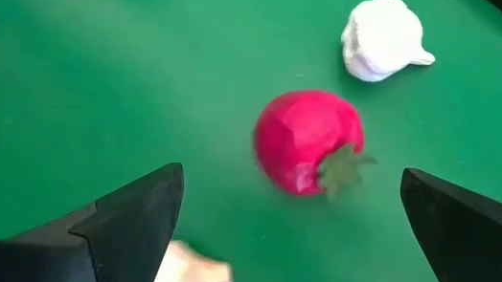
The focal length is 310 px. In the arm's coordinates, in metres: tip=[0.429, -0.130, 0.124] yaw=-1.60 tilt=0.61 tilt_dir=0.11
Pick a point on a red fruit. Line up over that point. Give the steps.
Red fruit: at (308, 131)
Going straight down, the gripper lands at: (296, 186)
Offset right in the picture ≈ 0.007 m
Offset up in the picture ≈ 0.029 m
Picture right, in the arm's axes = (cos(yaw), sin(yaw)) = (cos(-1.60), sin(-1.60)) = (-0.029, -1.000)
Picture up, in the arm's axes = (-sin(yaw), cos(yaw)) = (1.000, -0.029)
Move = offset right × picture right + offset up × picture up = 0.007 × (-0.029, -1.000) + 0.029 × (1.000, -0.029) = (0.029, -0.008) m
Goal = tip + move = (0.429, -0.130) + (0.029, -0.008) = (0.458, -0.138) m
Distance to move = √(0.029² + (-0.008)²) = 0.030 m
Already lined up (within 0.02 m)? 0.030 ≥ 0.02, so no
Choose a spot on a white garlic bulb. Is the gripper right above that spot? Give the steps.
White garlic bulb: at (383, 30)
Going straight down, the gripper lands at: (296, 186)
Offset right in the picture ≈ 0.058 m
Offset up in the picture ≈ 0.100 m
Picture right, in the arm's axes = (cos(yaw), sin(yaw)) = (cos(-1.60), sin(-1.60)) = (-0.029, -1.000)
Picture up, in the arm's axes = (-sin(yaw), cos(yaw)) = (1.000, -0.029)
Move = offset right × picture right + offset up × picture up = 0.058 × (-0.029, -1.000) + 0.100 × (1.000, -0.029) = (0.098, -0.061) m
Goal = tip + move = (0.429, -0.130) + (0.098, -0.061) = (0.527, -0.191) m
Distance to move = √(0.098² + (-0.061)²) = 0.115 m
Lined up (within 0.02 m)? 0.115 ≥ 0.02, so no
